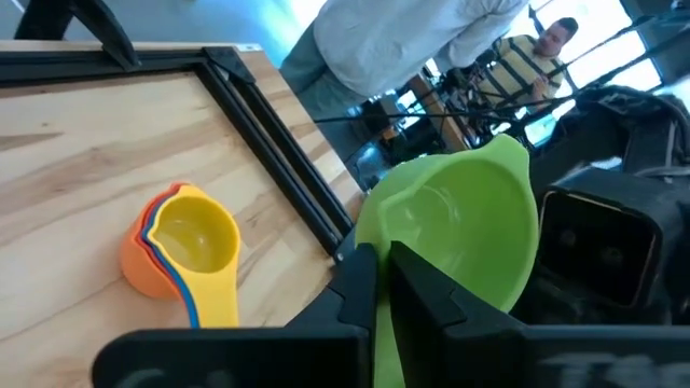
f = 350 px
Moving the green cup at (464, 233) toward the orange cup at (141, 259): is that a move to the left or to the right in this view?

left

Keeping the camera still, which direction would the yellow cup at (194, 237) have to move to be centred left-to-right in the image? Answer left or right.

right

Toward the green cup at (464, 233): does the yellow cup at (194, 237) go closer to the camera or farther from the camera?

closer

